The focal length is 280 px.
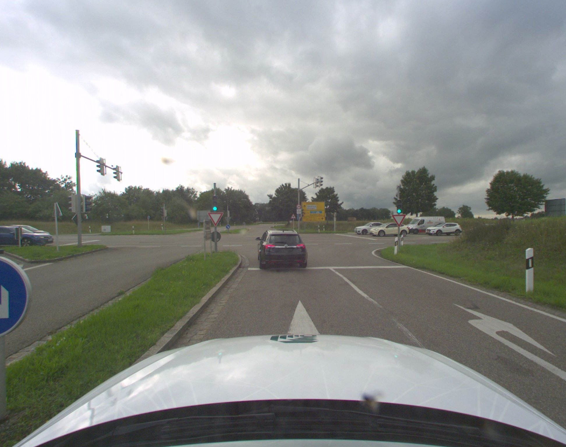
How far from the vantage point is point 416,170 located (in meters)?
51.1

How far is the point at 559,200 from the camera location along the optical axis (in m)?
48.0

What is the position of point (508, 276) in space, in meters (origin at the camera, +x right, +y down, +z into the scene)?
(7.29, 1.68, 8.94)

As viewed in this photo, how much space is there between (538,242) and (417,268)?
4575 mm

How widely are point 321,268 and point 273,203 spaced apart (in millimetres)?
60156

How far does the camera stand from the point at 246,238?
2857 cm

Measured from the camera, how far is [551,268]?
8.39 m

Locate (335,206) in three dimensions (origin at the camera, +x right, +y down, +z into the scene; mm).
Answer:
(10516, -3383, 56294)

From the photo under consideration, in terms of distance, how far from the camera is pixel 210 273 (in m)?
7.93

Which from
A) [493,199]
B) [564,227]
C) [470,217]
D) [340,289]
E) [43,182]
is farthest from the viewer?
[43,182]

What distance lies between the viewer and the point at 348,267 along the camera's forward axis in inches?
425

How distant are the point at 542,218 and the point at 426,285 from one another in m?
7.32

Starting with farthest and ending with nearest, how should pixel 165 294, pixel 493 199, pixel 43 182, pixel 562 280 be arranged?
pixel 43 182 > pixel 493 199 > pixel 562 280 > pixel 165 294

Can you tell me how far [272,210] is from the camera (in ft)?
232

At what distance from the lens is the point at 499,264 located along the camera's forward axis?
10150 millimetres

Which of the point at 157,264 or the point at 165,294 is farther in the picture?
the point at 157,264

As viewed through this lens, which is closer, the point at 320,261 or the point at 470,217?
the point at 320,261

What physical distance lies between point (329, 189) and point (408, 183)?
48.4 ft

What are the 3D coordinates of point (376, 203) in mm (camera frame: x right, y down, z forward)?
(5602, -1157, 16848)

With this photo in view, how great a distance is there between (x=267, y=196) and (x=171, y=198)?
2880 cm

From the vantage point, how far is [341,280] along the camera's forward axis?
26.7 ft

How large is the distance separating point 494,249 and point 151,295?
13393mm

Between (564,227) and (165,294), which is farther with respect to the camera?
(564,227)
